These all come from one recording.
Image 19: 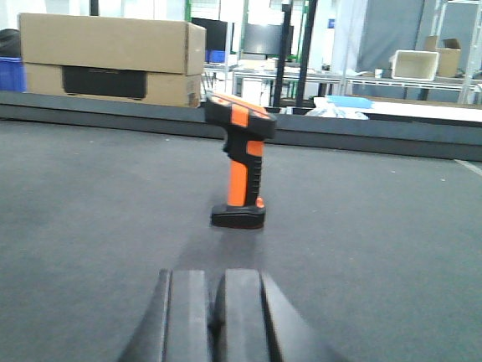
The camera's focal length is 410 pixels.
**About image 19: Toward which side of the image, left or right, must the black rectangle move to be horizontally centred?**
right

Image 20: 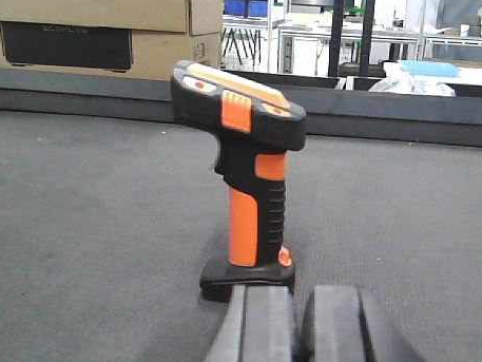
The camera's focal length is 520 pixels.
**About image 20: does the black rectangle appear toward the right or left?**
left

